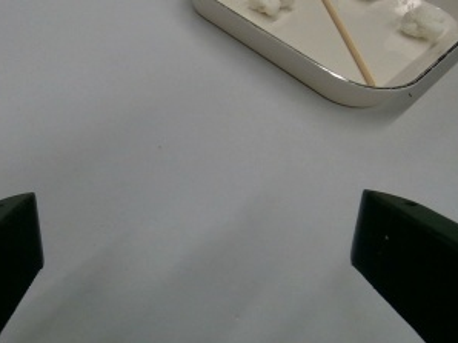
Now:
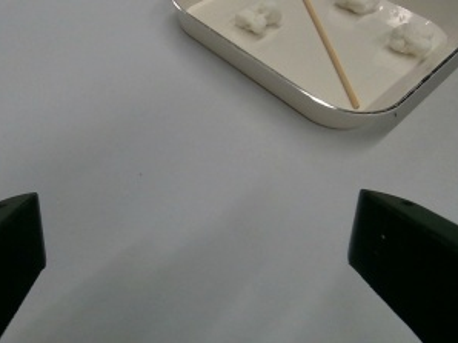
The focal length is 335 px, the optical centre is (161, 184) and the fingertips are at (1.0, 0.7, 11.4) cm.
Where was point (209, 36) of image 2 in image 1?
[225, 14]
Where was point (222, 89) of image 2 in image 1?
[237, 68]
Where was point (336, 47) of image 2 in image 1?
[348, 30]
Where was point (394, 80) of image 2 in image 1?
[407, 62]
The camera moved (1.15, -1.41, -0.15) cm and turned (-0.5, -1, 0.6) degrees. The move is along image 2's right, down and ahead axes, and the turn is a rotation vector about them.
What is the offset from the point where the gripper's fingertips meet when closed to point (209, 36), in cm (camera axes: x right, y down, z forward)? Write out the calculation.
Same point in image 1: (225, 14)
Lens distortion: small
With the camera's turn undone = (225, 14) rotated by (0.5, 1, -0.6) degrees = (230, 9)
Parallax in y = 9 − 36 = -27 px
Pixels from centre = 9 − 184 = -175 px
Depth = (focal length × move down − pixels from centre × move ahead) ÷ parallax = (335 × (-1.41) − (-175) × (-0.15)) ÷ (-27) = (-472.35 − 26.25) ÷ (-27) = -498.6 ÷ (-27) = 18.5 cm
Right of the camera = (x − centre x) × depth ÷ focal length = (209 − 161) × 18.5 ÷ 335 = 2.7 cm
Down from the camera = (y − centre y) × depth ÷ focal length = (36 − 184) × 18.5 ÷ 335 = -8.2 cm
Offset = (right, down, depth) − fingertips = (2.7, -8.2, 18.5) − (1.0, 0.7, 11.4) = (1.7, -8.9, 7.1) cm
Is that point where the fingertips would close? no
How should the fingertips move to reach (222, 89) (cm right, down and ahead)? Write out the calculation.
Same point in image 1: (237, 68)
Lens distortion: small
With the camera's turn undone = (237, 68) rotated by (0.5, 1, -0.6) degrees = (242, 63)
Parallax in y = 63 − 89 = -26 px
Pixels from centre = 63 − 184 = -121 px
Depth = (focal length × move down − pixels from centre × move ahead) ÷ parallax = (335 × (-1.41) − (-121) × (-0.15)) ÷ (-26) = (-472.35 − 18.15) ÷ (-26) = -490.5 ÷ (-26) = 18.9 cm
Right of the camera = (x − centre x) × depth ÷ focal length = (222 − 161) × 18.9 ÷ 335 = 3.4 cm
Down from the camera = (y − centre y) × depth ÷ focal length = (89 − 184) × 18.9 ÷ 335 = -5.4 cm
Offset = (right, down, depth) − fingertips = (3.4, -5.4, 18.9) − (1.0, 0.7, 11.4) = (2.4, -6.1, 7.5) cm
Is that point where the fingertips would close? no
